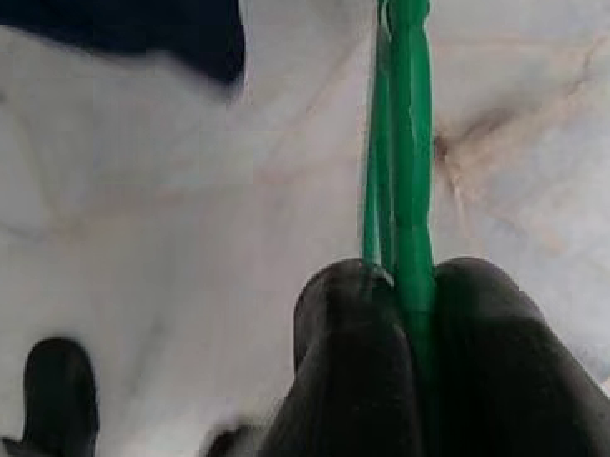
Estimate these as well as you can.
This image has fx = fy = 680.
With pixel (504, 391) as zero, what's the depth of pixel (163, 431)? Give it in inches.
Answer: approx. 22.5 inches
What's nearer the camera in this picture, pixel (376, 334) or pixel (554, 152)?
Answer: pixel (376, 334)
What's the camera depth reading for pixel (555, 108)? Give it in inches.
Answer: approx. 24.9 inches
Length of the straight line joining pixel (555, 108) and pixel (497, 391)? Give it in inches.
Answer: approx. 24.5 inches
Report the depth value at pixel (497, 391). Give it in inches.
Answer: approx. 2.5 inches
depth of pixel (594, 361)
Give it in inches.
Answer: approx. 24.0 inches
